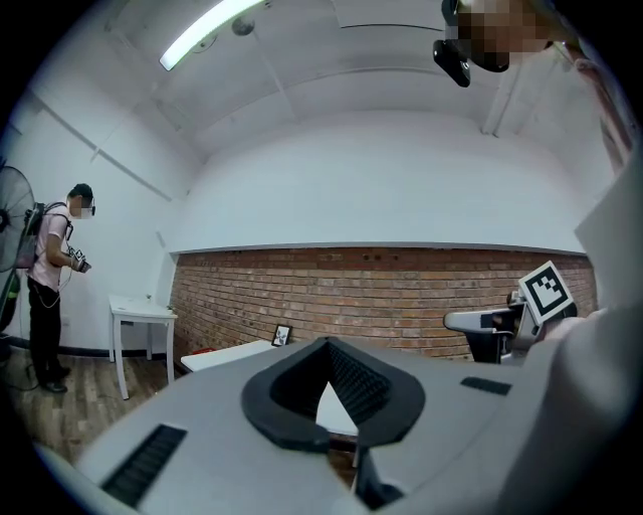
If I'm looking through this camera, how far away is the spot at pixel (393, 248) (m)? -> 0.932
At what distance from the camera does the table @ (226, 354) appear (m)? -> 0.611
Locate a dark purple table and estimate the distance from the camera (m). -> No dark purple table in this image.
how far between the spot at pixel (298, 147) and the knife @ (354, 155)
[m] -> No knife in view.
